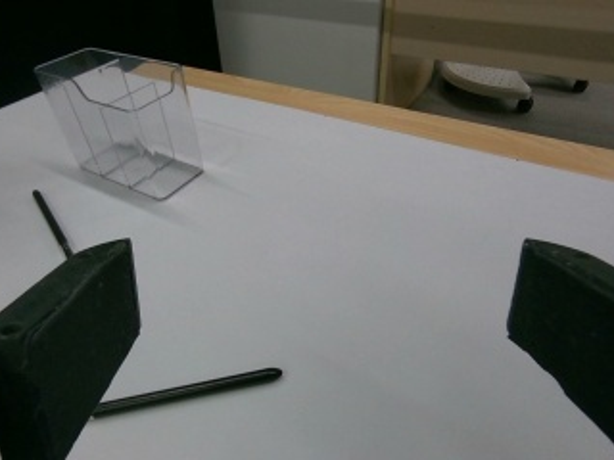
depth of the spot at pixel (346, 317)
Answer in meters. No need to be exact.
Its depth is about 0.26 meters.

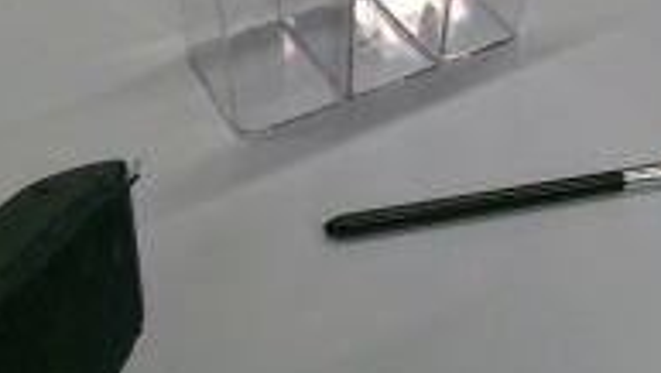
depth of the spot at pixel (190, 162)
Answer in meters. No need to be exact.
Its depth is about 0.26 meters.

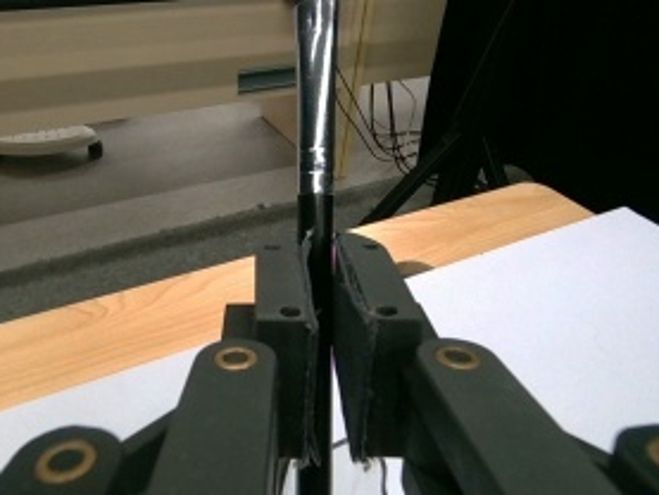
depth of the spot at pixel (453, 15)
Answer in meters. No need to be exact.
Its depth is about 1.35 meters.

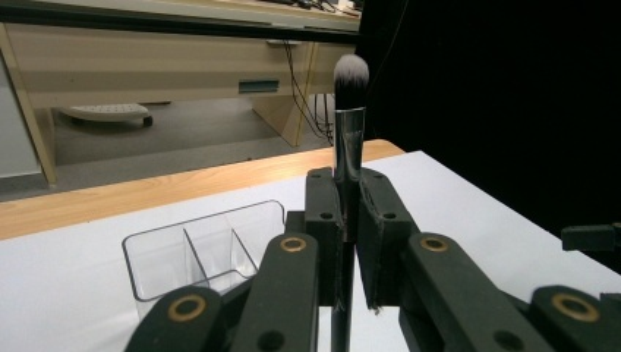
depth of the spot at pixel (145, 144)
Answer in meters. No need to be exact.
Its depth is about 1.63 meters.

